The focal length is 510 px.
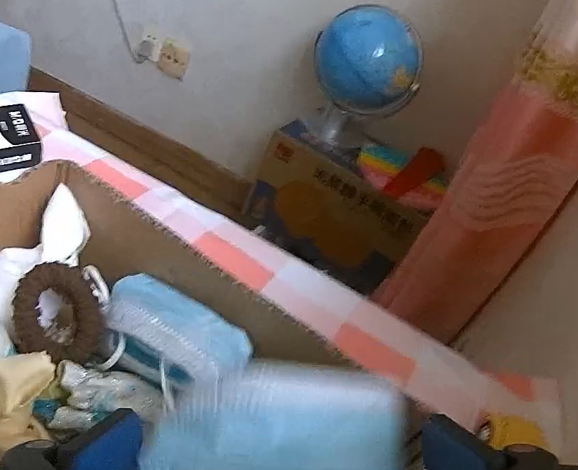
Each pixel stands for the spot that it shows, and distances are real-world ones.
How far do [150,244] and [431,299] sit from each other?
23.94 inches

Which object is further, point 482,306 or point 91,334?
point 482,306

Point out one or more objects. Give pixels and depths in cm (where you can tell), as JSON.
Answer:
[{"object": "blurred blue face mask", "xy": [280, 461]}, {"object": "yellow toy car", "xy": [515, 427], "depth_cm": 27.9}]

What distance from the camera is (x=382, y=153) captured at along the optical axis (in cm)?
102.2

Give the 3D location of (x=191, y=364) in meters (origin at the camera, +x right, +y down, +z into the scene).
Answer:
(-0.037, 0.049, 0.189)

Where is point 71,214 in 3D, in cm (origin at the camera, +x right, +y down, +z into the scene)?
(-10.9, -1.3, 24.3)

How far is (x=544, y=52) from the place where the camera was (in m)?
0.56

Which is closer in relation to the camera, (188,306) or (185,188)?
(188,306)

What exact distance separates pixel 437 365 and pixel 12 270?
271 mm

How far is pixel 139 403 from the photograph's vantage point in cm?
18.1

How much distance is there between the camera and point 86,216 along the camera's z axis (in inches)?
9.99

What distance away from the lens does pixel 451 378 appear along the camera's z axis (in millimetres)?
330

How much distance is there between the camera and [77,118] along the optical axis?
1.42 meters

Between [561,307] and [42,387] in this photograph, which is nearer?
[42,387]

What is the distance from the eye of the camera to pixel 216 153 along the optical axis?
132.0 centimetres

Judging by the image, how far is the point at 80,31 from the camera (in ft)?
4.31

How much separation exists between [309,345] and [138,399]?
0.08 m

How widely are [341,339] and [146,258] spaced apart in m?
0.14
